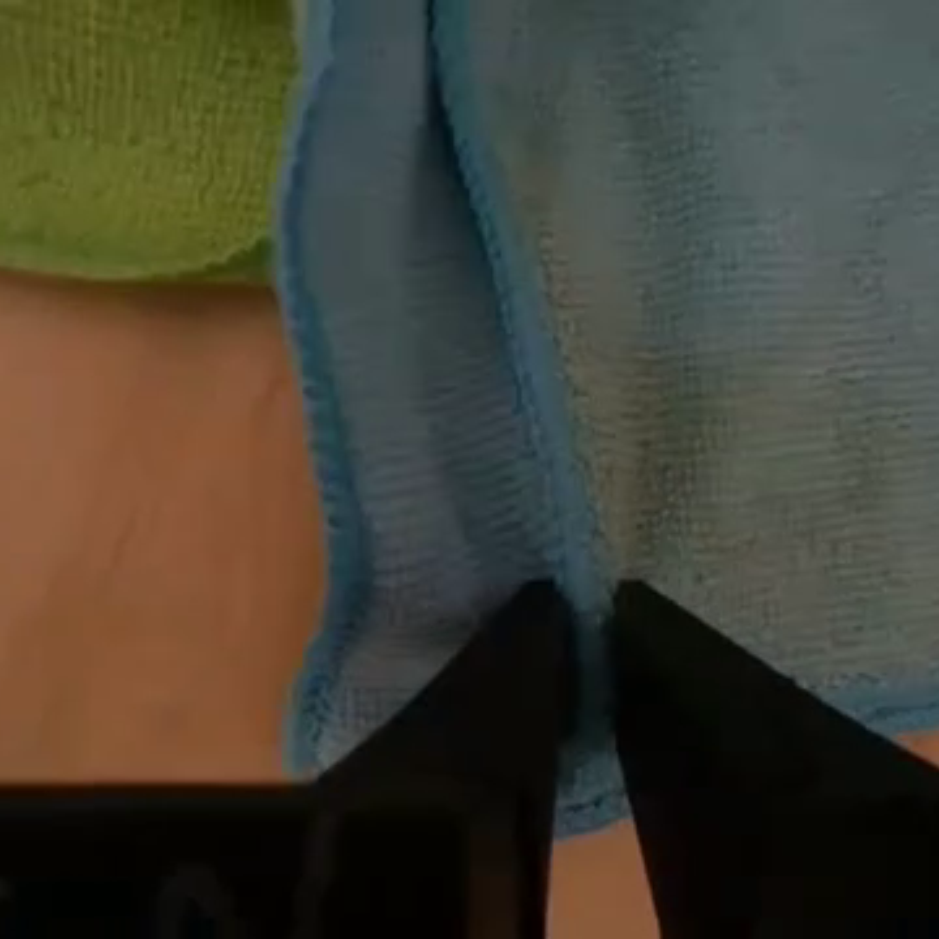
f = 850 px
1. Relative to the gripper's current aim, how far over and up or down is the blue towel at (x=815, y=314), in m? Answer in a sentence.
Getting the TCP in line with the blue towel at (x=815, y=314) takes 0.033 m right and 0.036 m up.
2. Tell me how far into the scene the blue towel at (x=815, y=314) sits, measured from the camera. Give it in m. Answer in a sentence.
From the lens, the blue towel at (x=815, y=314) is about 0.123 m away.
